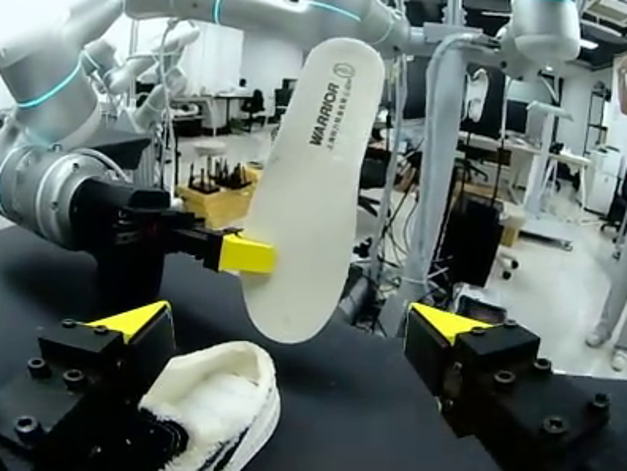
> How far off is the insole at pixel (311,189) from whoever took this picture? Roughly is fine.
25 centimeters
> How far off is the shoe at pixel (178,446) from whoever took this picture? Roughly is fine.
11 centimeters
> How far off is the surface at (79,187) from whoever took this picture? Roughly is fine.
25 centimeters
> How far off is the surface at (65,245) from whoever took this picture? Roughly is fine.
26 centimeters
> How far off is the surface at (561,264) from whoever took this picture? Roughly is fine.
221 centimeters
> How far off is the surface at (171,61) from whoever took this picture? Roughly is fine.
138 centimeters
